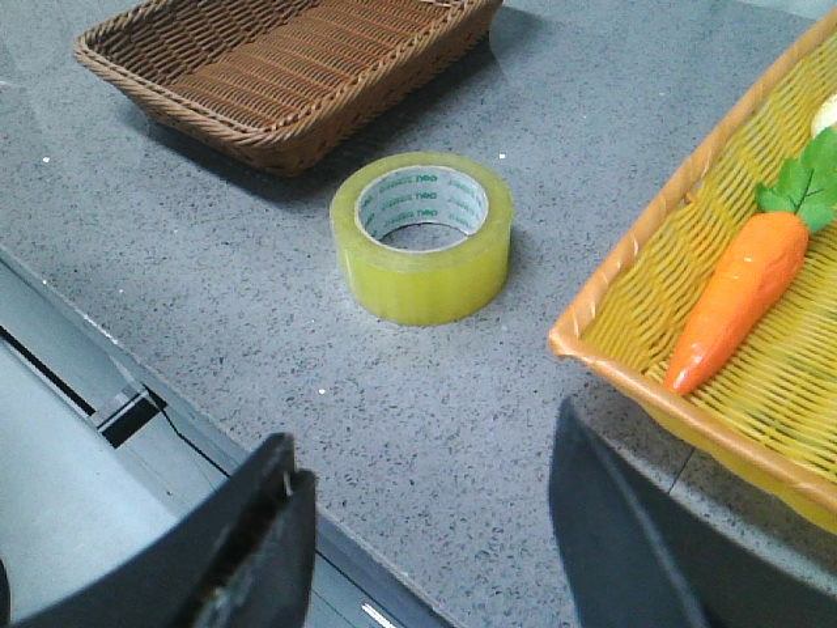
If the robot pushed the yellow tape roll sideways toward the toy carrot, would it push to the right or left, as seen by the camera?
right
Would pushing the toy carrot toward the gripper mean moving it leftward in the camera's view?
yes
